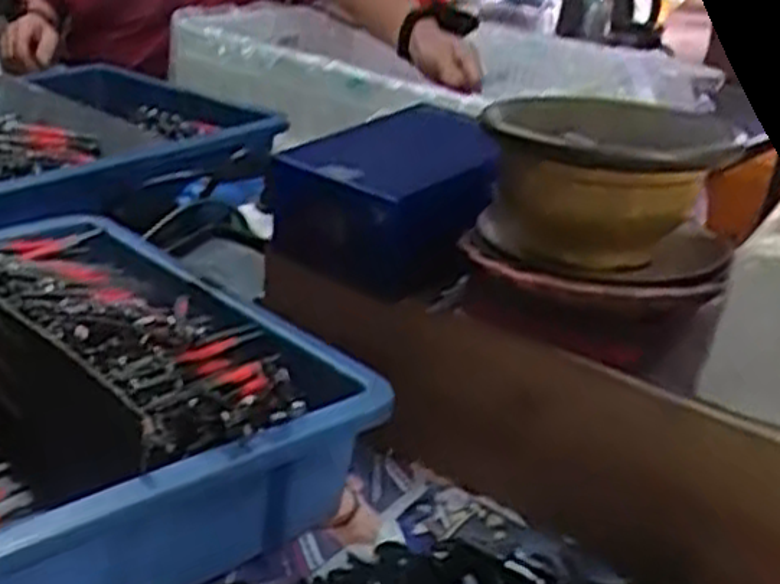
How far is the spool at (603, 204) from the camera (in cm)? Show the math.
Edges: (460, 247), (731, 247)
Real size ≈ 13.3 cm
Size in the image = 731 − 460 = 271 px
Focal length ≈ 980 px
Distance = focal length × real size / size in the image = 980 × 13.3 / 271 = 48.1 cm
